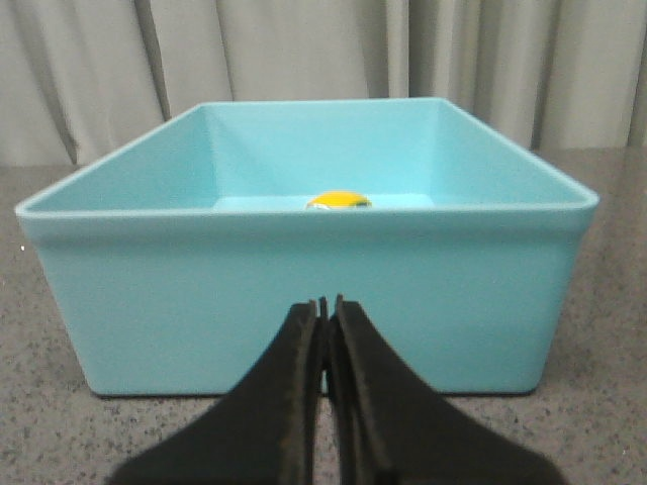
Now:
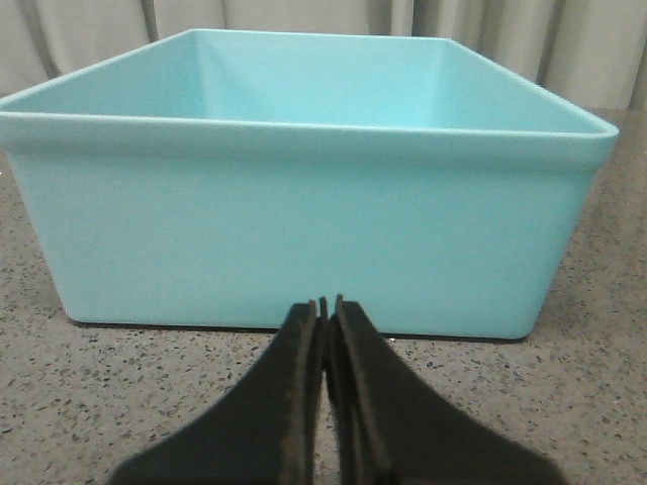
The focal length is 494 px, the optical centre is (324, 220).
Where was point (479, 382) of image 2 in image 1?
hidden
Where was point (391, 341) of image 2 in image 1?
hidden
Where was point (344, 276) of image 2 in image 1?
hidden
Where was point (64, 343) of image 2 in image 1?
[88, 416]
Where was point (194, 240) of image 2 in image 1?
[208, 313]
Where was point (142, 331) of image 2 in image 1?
[161, 401]
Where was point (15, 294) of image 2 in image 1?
[41, 369]
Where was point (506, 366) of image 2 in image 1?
[516, 420]
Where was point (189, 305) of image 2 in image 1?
[205, 374]
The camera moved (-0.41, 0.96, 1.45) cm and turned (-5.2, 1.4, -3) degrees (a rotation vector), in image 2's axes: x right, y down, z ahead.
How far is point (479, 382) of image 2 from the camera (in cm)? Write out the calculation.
Same point in image 1: hidden, so can't triangulate
Depth ≈ 21.1 cm
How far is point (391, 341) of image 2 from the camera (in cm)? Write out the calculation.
Same point in image 1: hidden, so can't triangulate
Depth ≈ 23.3 cm
